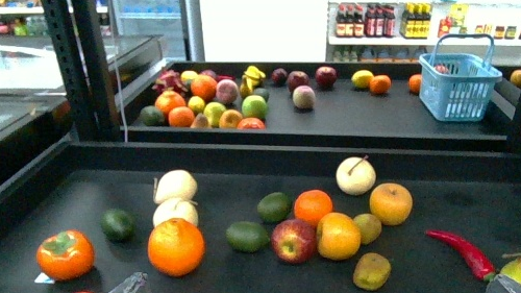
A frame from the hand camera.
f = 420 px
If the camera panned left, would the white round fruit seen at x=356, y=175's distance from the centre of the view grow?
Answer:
yes
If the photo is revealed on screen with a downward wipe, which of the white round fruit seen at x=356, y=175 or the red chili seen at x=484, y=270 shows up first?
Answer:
the white round fruit
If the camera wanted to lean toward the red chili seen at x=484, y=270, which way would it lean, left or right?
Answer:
right
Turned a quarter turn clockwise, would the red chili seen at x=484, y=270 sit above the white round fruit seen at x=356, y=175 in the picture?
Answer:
no
